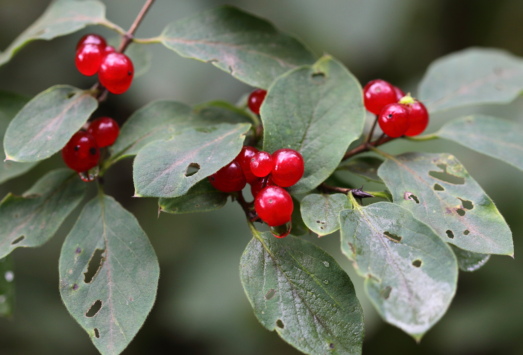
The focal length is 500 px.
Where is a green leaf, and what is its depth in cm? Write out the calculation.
Position in the image: (236, 44)
Opposite edges: (165, 27), (313, 62)
Apparent size = √((313 − 165)² + (62 − 27)²) = 152 px
True size ≈ 3.7 cm
Depth = focal length × true size ÷ apparent size = 500 × 3.7 ÷ 152 = 12.2 cm
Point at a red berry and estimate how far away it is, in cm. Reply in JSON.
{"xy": [81, 152], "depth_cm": 11.1}
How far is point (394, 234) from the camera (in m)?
0.094
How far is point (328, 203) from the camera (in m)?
0.100
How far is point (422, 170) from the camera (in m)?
0.109
